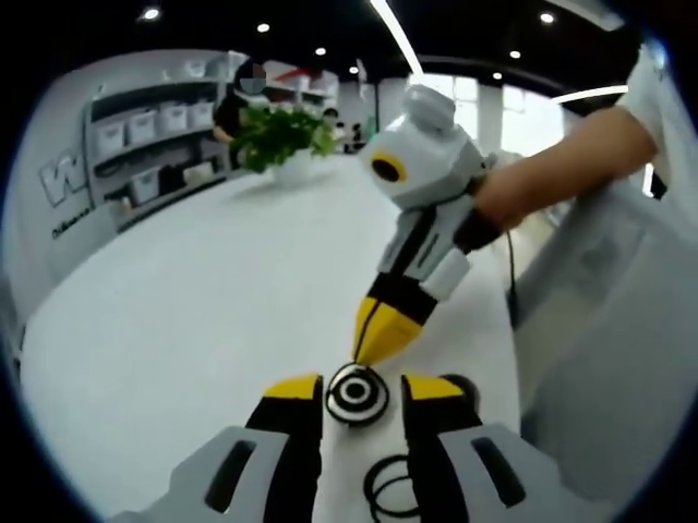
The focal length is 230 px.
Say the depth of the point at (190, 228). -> 0.49 metres
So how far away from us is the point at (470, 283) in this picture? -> 0.26 metres
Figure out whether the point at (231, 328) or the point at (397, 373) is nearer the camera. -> the point at (397, 373)
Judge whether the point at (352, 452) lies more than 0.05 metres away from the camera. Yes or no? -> yes
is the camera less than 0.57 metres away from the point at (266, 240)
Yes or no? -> yes
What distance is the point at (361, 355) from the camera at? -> 0.14 metres
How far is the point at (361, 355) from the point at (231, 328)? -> 0.15 metres
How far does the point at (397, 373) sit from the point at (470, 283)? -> 0.16 metres
